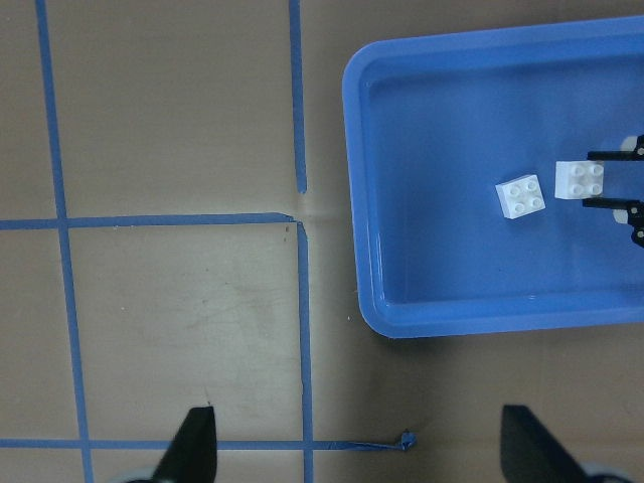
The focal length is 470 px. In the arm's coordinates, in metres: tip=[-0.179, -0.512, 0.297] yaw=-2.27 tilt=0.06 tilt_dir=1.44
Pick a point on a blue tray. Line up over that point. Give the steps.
Blue tray: pixel (457, 115)
Where the gripper would land: (351, 259)
Gap right in the image ≈ 0.098 m
Gap up in the image ≈ 0.138 m
Image right, in the arm's axes = (cos(yaw), sin(yaw)) = (cos(-2.27), sin(-2.27)) = (-0.644, -0.765)
Image up, in the arm's axes = (-sin(yaw), cos(yaw)) = (0.765, -0.644)
Move = gap right · image right + gap up · image up = 0.098 · (-0.644, -0.765) + 0.138 · (0.765, -0.644) = (0.042, -0.164) m
New position = tip + move = (-0.179, -0.512) + (0.042, -0.164) = (-0.137, -0.676) m
Length of the move = √(0.042² + (-0.164)²) = 0.169 m
Lined up before the move (within 0.02 m)? 0.169 ≥ 0.02, so no
